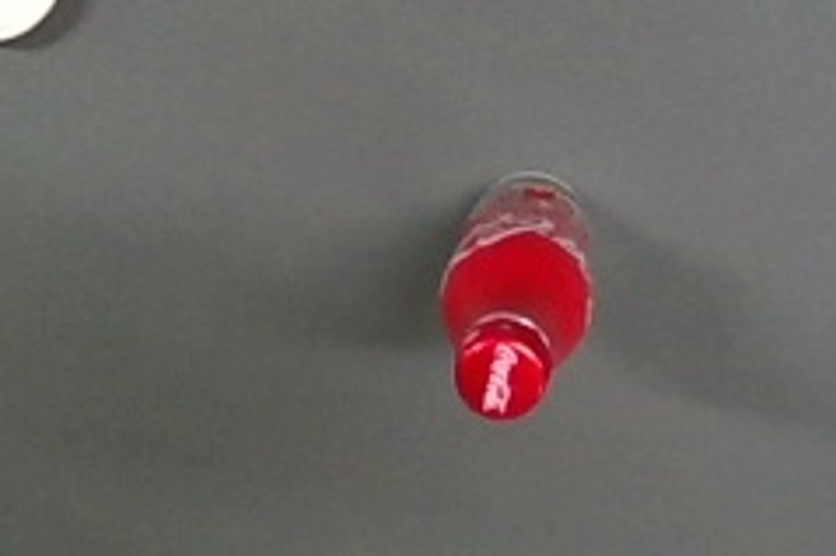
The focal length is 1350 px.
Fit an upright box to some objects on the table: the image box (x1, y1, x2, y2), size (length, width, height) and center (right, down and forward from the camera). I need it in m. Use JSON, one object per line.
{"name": "red soda bottle", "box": [441, 175, 595, 420], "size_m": [0.048, 0.043, 0.191], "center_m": [0.038, -0.004, 0.481]}

